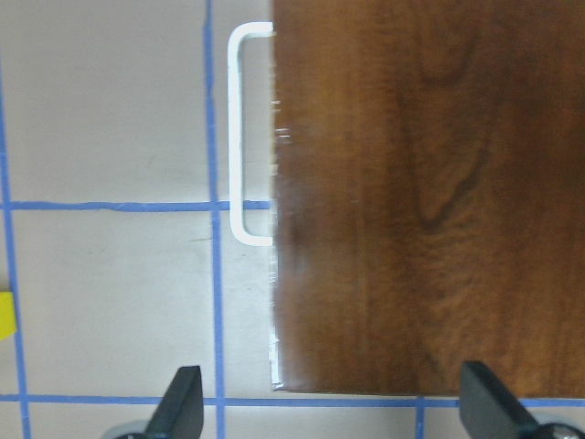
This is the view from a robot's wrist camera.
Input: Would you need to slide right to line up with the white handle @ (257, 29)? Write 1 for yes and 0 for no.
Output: 0
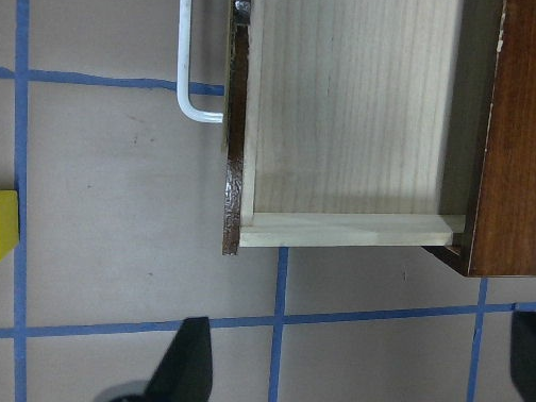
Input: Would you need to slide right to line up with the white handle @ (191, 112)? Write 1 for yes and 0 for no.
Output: 0
